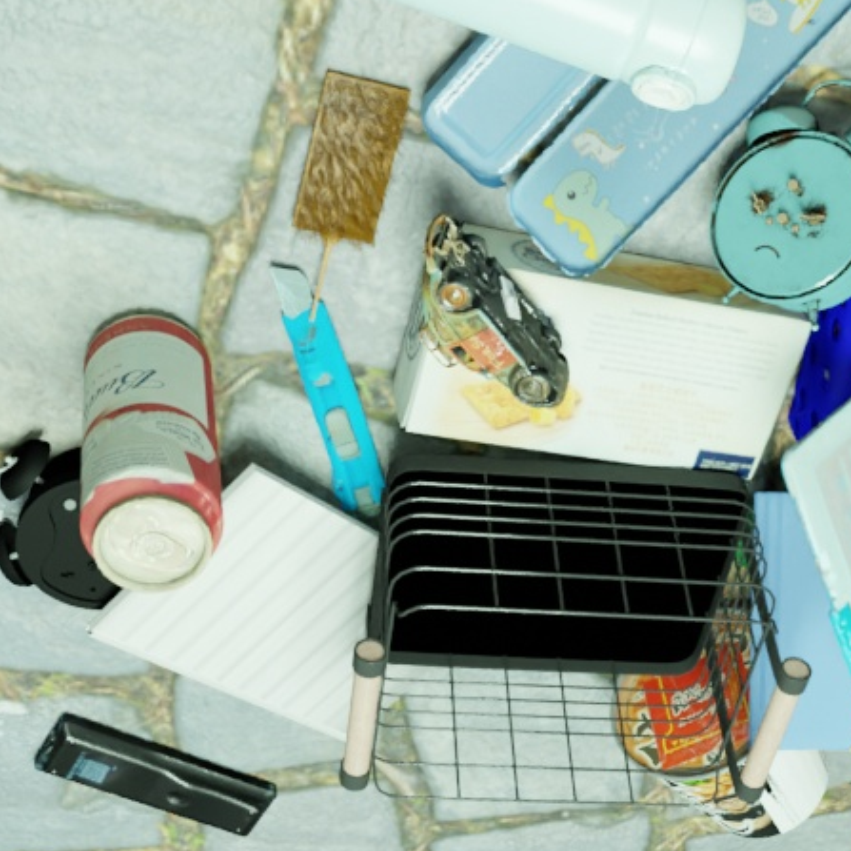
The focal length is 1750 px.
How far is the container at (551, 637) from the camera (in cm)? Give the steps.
Edges: (351, 667), (807, 667)
Physical size ≈ 25.5 cm
Size in pixels = 807 - 351 = 456 px
Distance = focal length · physical size / size in pixels = 1750 · 25.5 / 456 = 97.9 cm
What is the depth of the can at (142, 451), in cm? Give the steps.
Edges: (151, 312), (151, 591)
Physical size ≈ 14.0 cm
Size in pixels = 591 - 312 = 279 px
Distance = focal length · physical size / size in pixels = 1750 · 14.0 / 279 = 87.8 cm
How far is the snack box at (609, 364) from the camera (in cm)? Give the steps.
Edges: (408, 314), (789, 398)
Physical size ≈ 21.3 cm
Size in pixels = √((789 - 408)² + (398 - 314)²) = 390 px
Distance = focal length · physical size / size in pixels = 1750 · 21.3 / 390 = 95.6 cm
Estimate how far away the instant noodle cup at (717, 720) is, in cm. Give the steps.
Edges: (744, 604), (743, 837)
Physical size ≈ 15.0 cm
Size in pixels = √((744 - 743)² + (837 - 604)²) = 233 px
Distance = focal length · physical size / size in pixels = 1750 · 15.0 / 233 = 112.7 cm
